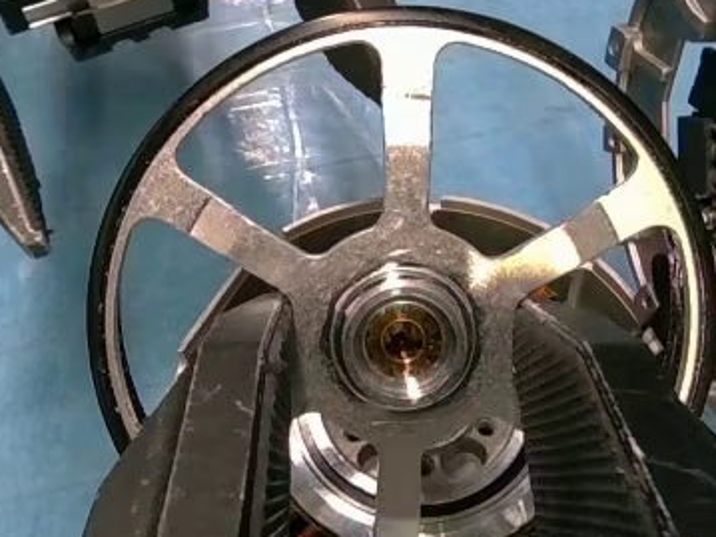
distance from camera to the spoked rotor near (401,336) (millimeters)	99
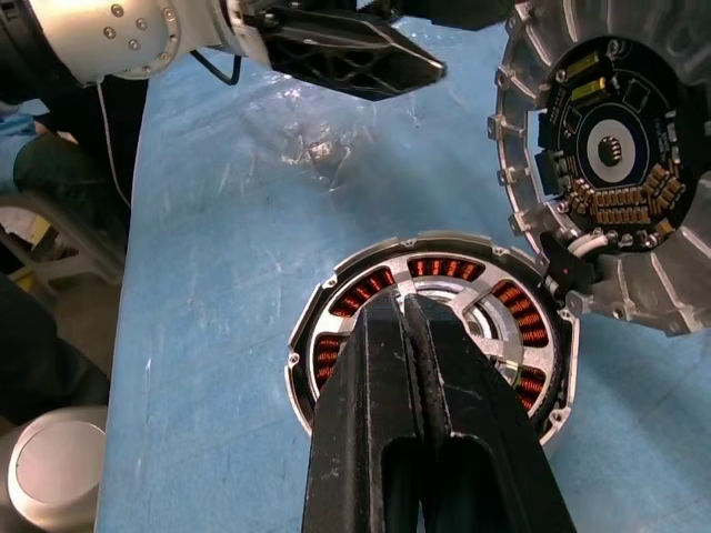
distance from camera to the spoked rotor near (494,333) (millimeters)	138
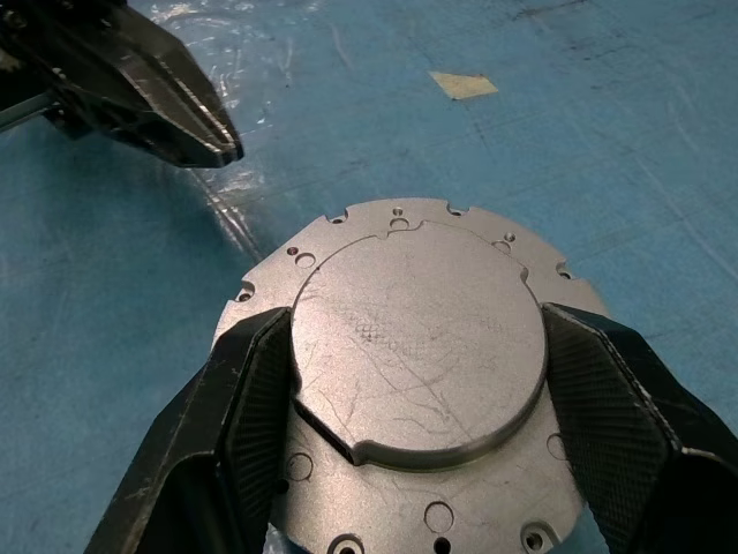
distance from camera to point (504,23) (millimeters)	243
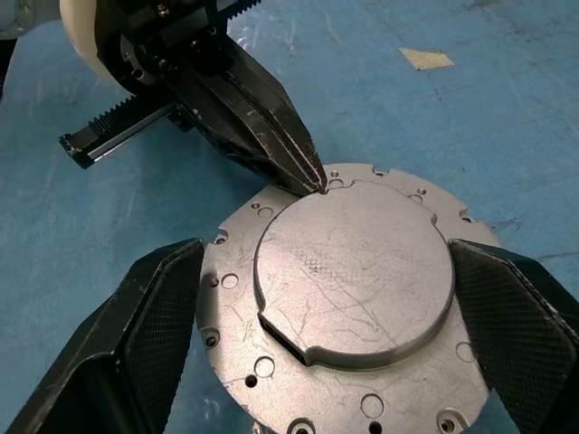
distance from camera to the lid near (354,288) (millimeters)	89
